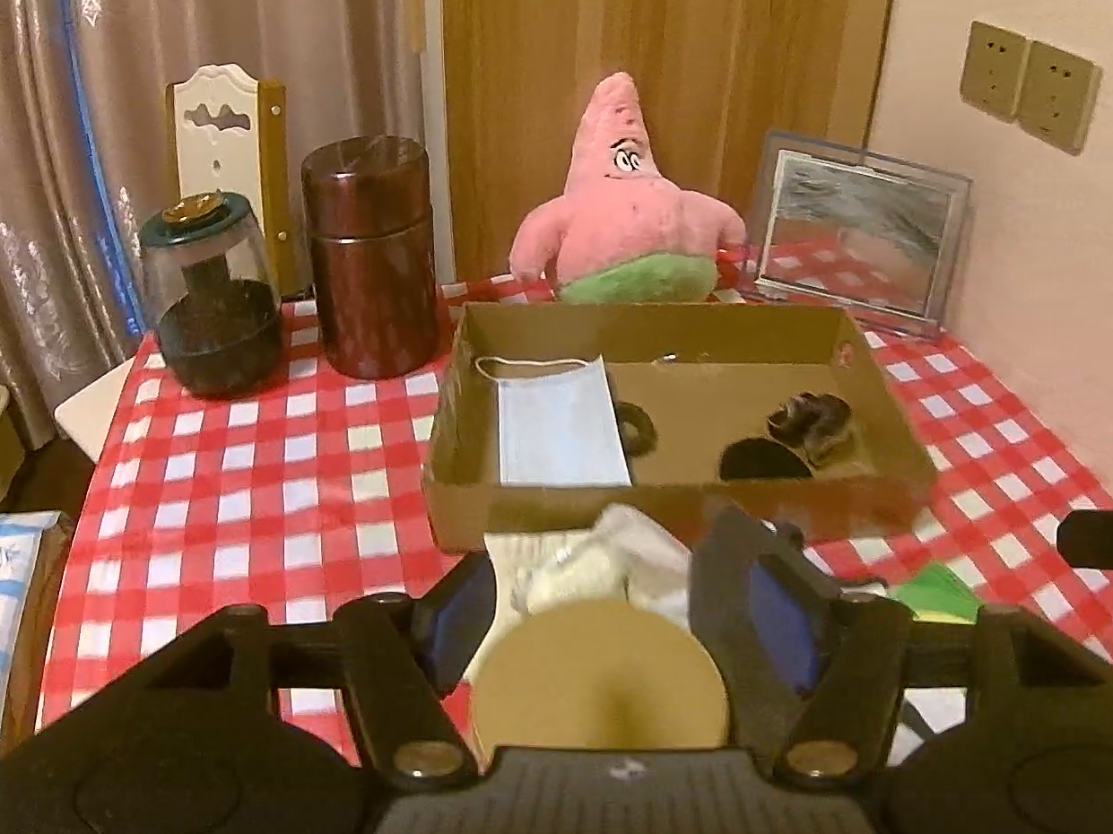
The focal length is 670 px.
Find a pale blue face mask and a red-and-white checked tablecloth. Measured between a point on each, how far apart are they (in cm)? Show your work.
Pale blue face mask: at (559, 425), depth ≈ 51.5 cm
Red-and-white checked tablecloth: at (222, 447), depth ≈ 47.7 cm
Difference across the image ≈ 27.9 cm
Depth difference = 51.5 - 47.7 = 3.8 cm
Distance = sqrt(difference across the image^2 + depth difference^2) = sqrt(27.9^2 + 3.8^2) = 28.2 cm
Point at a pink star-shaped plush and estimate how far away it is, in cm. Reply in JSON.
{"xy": [630, 214], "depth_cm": 56.4}
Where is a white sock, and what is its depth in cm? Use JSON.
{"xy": [595, 564], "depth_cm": 34.1}
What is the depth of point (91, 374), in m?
1.361
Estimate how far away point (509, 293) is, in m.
0.675
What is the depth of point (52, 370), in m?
1.310
